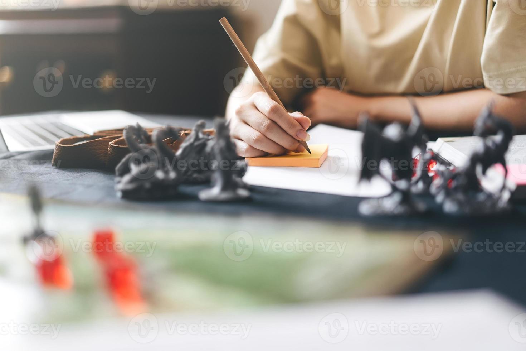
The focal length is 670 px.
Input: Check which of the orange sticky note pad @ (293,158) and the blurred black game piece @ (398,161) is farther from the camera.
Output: orange sticky note pad
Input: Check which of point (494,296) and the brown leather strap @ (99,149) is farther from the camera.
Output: brown leather strap @ (99,149)
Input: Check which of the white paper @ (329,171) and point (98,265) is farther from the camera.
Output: white paper @ (329,171)
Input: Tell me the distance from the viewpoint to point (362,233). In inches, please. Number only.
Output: 20.7
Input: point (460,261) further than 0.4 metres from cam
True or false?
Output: true
